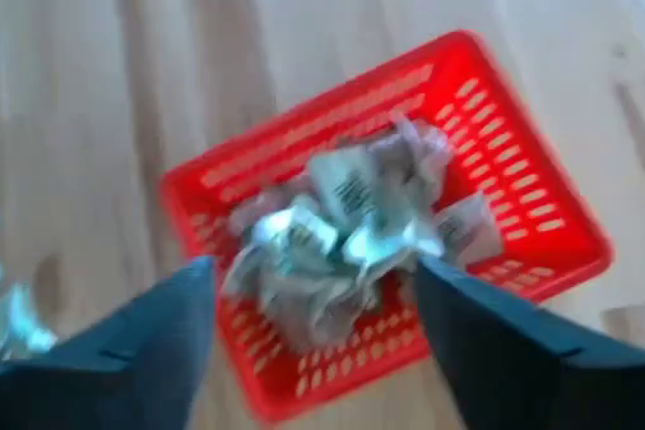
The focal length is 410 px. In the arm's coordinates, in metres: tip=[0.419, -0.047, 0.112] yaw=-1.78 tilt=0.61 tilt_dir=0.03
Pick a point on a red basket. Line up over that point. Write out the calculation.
Red basket: pixel (440, 83)
Spot straight below the gripper: (327, 281)
Error right in the image ≈ 0.055 m
Error up in the image ≈ 0.096 m
Image right, in the arm's axes = (cos(yaw), sin(yaw)) = (cos(-1.78), sin(-1.78)) = (-0.208, -0.978)
Image up, in the arm's axes = (-sin(yaw), cos(yaw)) = (0.978, -0.208)
Move = error right × image right + error up × image up = 0.055 × (-0.208, -0.978) + 0.096 × (0.978, -0.208) = (0.082, -0.074) m
Target = tip + move = (0.419, -0.047) + (0.082, -0.074) = (0.501, -0.121) m
Length of the move = √(0.082² + (-0.074)²) = 0.110 m
Already lined up (within 0.02 m)? 0.110 ≥ 0.02, so no
